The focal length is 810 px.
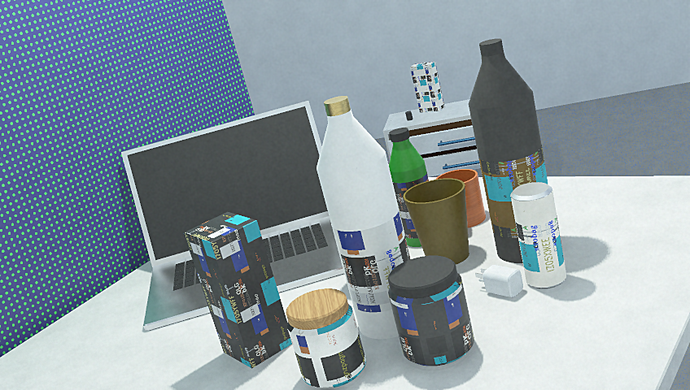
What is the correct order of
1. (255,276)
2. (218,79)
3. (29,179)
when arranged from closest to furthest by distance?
(255,276) < (29,179) < (218,79)

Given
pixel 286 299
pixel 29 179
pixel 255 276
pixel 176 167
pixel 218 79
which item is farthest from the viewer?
pixel 218 79

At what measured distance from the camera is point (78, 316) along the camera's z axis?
1.343 meters

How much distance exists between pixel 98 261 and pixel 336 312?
0.664 m

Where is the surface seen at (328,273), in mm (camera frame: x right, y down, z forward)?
(-26, 121, 1244)

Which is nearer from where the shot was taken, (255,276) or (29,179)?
(255,276)

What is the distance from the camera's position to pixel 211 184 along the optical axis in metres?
1.459

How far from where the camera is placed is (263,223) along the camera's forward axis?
4.782 ft

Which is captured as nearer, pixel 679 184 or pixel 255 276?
pixel 255 276

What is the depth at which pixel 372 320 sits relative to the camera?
1.036 m

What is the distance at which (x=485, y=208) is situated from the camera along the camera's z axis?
4.455 ft

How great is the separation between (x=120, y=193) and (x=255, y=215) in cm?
25.5

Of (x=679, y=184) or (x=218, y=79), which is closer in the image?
(x=679, y=184)

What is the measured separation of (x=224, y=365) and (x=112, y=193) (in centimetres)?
52.1

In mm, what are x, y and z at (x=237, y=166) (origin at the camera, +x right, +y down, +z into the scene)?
(-196, -52, 1465)

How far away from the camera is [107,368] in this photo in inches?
45.16

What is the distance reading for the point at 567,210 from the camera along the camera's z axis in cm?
127.1

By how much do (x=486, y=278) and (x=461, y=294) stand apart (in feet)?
0.460

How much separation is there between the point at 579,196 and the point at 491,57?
35.8 centimetres

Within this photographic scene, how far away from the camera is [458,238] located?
1175 millimetres

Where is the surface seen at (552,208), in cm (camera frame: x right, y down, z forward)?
(26.5, 1.7, 102.8)

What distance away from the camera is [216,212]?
1455mm

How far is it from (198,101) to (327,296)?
0.780 meters
